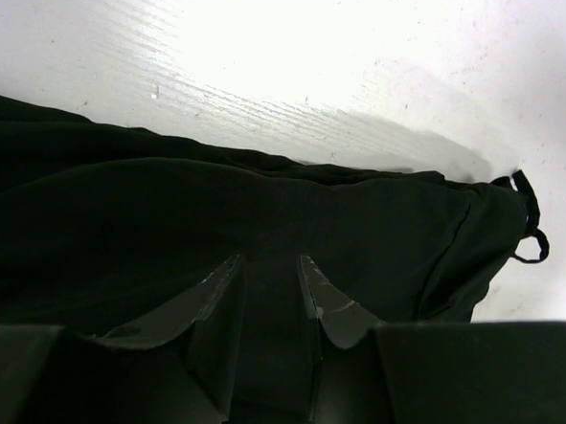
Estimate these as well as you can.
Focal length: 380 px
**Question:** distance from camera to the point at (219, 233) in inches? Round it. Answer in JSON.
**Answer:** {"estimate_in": 7}

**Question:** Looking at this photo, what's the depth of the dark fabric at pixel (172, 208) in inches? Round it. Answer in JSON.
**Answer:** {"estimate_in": 7}

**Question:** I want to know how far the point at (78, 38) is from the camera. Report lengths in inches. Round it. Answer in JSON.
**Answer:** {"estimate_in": 7}

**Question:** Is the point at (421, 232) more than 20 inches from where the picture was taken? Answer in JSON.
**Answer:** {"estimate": false}

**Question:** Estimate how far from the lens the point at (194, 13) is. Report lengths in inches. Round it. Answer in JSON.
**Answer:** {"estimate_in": 7}

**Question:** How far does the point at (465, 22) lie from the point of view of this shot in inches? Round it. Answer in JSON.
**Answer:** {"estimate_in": 11}

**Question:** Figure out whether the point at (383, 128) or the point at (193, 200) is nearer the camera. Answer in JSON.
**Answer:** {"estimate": "point at (193, 200)"}

